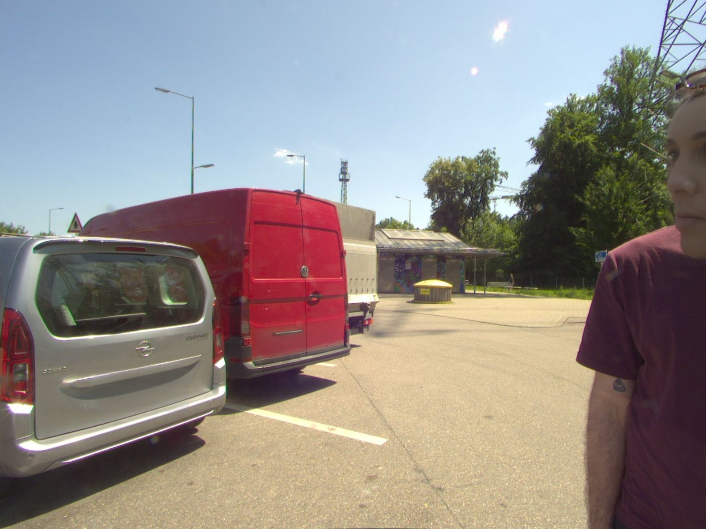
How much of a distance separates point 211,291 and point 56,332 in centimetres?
123

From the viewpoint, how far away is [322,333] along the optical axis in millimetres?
5773

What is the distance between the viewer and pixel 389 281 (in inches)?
1145

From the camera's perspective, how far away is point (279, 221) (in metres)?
5.33

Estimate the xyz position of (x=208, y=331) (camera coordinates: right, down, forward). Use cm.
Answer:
(-130, 58, 396)

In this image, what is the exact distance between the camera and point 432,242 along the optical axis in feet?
99.0

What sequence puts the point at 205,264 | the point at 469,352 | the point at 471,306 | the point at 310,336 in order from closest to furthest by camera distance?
the point at 205,264 < the point at 310,336 < the point at 469,352 < the point at 471,306

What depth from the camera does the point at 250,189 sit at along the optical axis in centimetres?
513

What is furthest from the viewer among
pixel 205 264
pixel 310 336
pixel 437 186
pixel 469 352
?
pixel 437 186

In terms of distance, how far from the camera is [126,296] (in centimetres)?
337

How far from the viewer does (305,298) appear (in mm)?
5542

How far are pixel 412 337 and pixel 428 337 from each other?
0.41 meters

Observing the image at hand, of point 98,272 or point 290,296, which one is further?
point 290,296

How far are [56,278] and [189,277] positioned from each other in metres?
1.06

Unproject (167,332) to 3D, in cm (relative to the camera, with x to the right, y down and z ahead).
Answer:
(-149, 53, 355)

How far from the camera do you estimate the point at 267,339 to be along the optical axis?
5.08 meters

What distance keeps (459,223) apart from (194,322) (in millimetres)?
66689

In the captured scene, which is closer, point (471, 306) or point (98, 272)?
point (98, 272)

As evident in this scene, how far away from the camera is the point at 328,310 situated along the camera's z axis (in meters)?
5.87

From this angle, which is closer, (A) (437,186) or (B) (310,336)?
(B) (310,336)

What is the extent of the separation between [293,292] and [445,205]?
6051 centimetres

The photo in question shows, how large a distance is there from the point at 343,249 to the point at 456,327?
757cm

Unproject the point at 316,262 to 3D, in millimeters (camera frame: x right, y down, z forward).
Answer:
(-472, -18, 5749)
